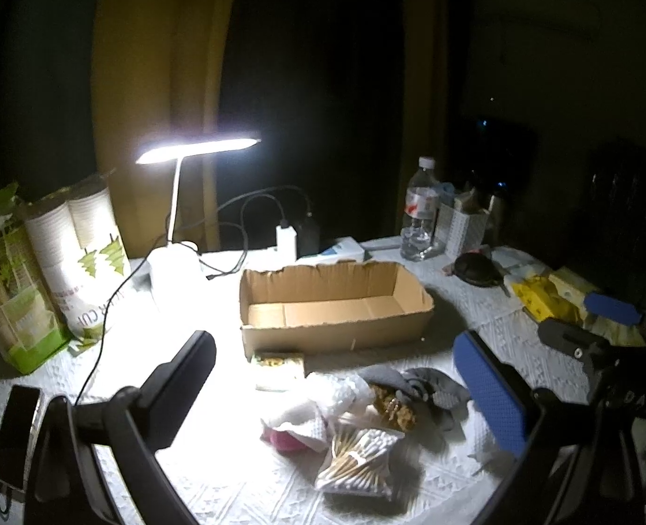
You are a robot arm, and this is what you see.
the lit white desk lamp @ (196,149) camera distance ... 28.6 cm
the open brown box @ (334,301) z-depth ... 47.5 cm
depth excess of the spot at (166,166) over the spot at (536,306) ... 8.6 cm
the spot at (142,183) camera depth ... 48.4 cm
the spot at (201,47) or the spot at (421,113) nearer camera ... the spot at (201,47)
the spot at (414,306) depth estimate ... 42.4 cm
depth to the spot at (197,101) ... 48.1 cm
